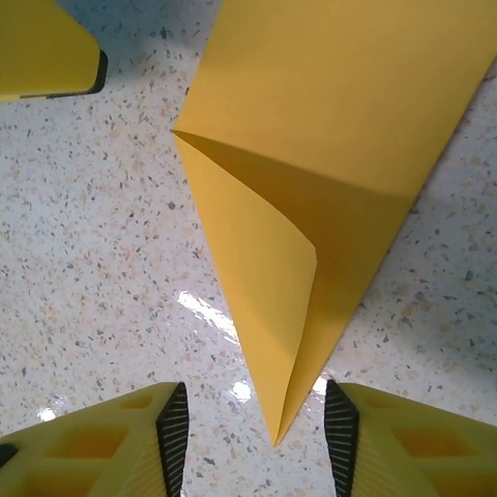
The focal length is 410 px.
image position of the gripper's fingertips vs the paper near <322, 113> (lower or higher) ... lower
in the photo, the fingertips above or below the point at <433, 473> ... above
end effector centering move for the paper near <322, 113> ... right 24 mm, up 53 mm
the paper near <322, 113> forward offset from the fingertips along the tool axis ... 83 mm
